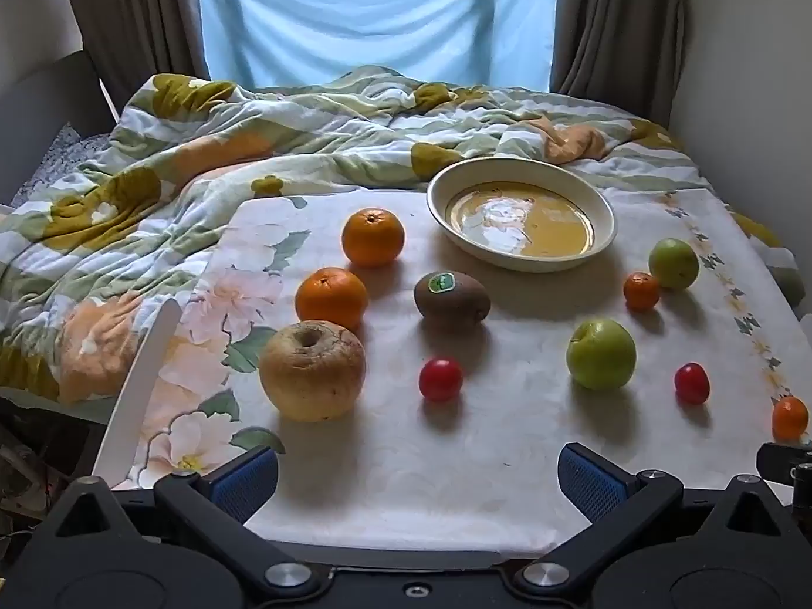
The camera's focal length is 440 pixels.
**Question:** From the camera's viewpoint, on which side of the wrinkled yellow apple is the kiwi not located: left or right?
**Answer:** left

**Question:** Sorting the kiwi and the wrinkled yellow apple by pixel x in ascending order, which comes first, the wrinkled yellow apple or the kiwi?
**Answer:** the wrinkled yellow apple

